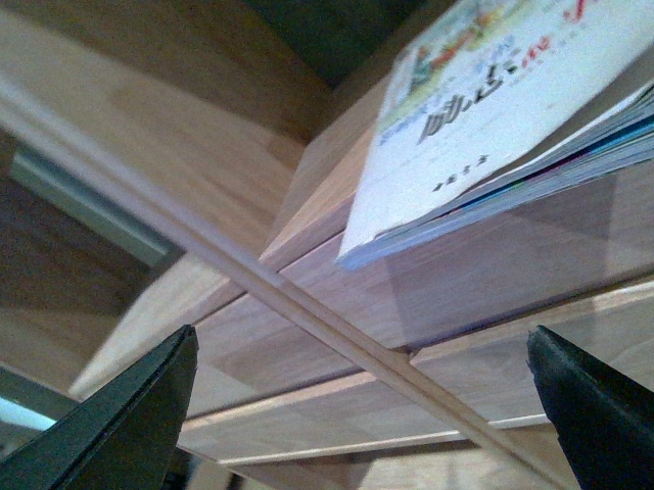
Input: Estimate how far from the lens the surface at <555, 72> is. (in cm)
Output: ~14 centimeters
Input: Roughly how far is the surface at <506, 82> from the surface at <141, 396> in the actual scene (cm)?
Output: ~17 centimeters
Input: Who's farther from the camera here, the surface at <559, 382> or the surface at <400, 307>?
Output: the surface at <400, 307>
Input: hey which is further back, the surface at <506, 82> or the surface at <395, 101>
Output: the surface at <395, 101>
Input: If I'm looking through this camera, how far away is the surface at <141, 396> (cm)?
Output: ~7 centimeters
